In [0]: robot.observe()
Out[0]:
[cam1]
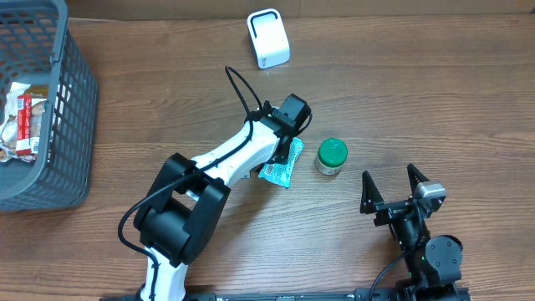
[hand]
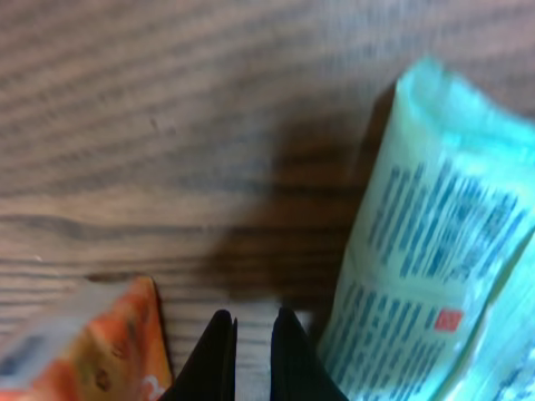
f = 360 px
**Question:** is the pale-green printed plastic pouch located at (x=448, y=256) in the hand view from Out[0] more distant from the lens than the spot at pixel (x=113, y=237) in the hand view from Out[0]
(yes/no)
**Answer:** no

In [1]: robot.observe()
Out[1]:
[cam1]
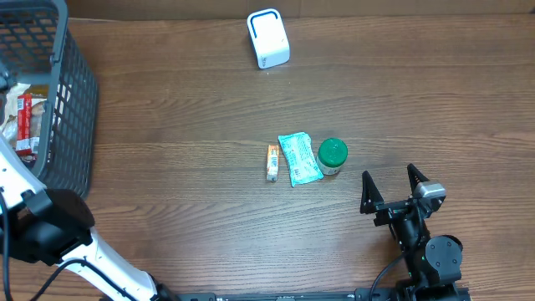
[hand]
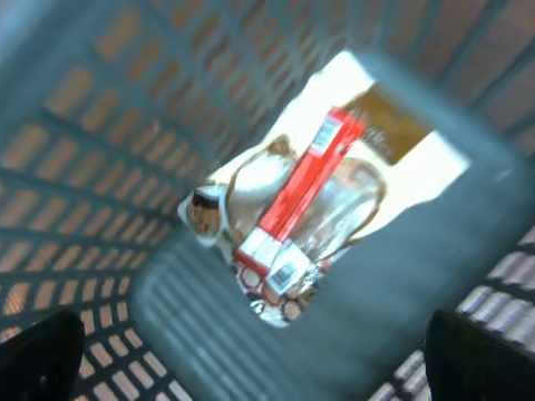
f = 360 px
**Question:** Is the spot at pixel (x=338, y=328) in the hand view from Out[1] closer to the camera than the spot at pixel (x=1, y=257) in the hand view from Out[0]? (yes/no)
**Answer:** no

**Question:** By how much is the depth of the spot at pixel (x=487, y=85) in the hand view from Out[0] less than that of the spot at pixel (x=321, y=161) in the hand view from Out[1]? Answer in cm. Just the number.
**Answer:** 22.8

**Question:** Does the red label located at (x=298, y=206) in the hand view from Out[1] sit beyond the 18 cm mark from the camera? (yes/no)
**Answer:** yes

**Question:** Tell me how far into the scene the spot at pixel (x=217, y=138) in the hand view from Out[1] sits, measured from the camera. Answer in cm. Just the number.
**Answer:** 29.9

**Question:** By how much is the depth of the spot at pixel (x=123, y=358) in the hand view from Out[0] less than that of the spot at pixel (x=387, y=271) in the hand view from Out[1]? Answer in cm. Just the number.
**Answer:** 23.4

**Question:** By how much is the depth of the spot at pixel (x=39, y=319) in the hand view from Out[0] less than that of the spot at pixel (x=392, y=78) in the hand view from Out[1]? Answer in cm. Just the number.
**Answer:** 24.2

